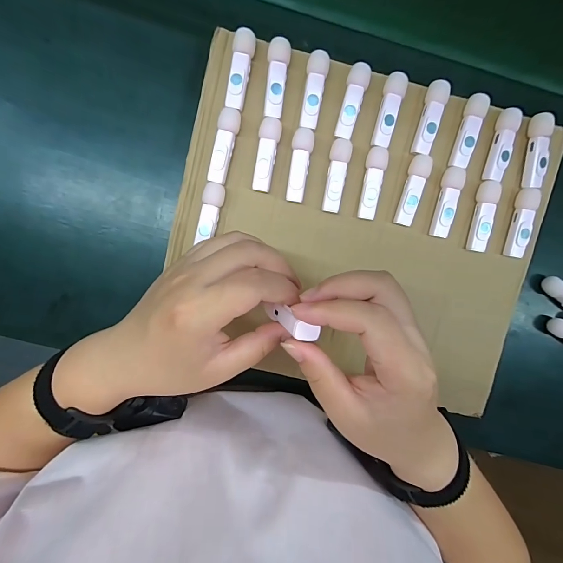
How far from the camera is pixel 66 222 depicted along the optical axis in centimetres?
35.2

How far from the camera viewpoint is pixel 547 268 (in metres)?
0.396

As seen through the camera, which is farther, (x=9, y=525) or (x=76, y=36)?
(x=76, y=36)

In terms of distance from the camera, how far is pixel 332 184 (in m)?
0.307

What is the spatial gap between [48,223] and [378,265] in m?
0.343

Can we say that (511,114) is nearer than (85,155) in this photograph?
Yes

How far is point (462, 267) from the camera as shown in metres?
0.335

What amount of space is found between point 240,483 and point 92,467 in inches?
3.97

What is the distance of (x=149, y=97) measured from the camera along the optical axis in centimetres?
35.0

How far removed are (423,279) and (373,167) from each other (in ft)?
0.400

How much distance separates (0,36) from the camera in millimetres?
331

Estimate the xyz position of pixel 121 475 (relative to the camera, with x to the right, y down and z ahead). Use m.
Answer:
(-0.103, 0.125, 0.217)

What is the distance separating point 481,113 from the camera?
0.303m

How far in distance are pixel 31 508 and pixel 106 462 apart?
4.3 cm

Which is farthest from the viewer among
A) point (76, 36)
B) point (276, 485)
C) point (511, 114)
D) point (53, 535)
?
point (76, 36)

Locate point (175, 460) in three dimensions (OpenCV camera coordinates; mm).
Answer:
(-71, 120, 226)

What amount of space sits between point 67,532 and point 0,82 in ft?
1.340

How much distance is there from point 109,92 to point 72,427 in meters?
0.317

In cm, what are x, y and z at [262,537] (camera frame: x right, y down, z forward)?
(-1.1, 15.2, 20.1)

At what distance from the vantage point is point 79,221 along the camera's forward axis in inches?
13.91

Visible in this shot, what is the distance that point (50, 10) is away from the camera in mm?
332

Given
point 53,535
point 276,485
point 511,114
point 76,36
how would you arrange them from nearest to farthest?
1. point 53,535
2. point 276,485
3. point 511,114
4. point 76,36

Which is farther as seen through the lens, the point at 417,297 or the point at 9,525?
the point at 417,297
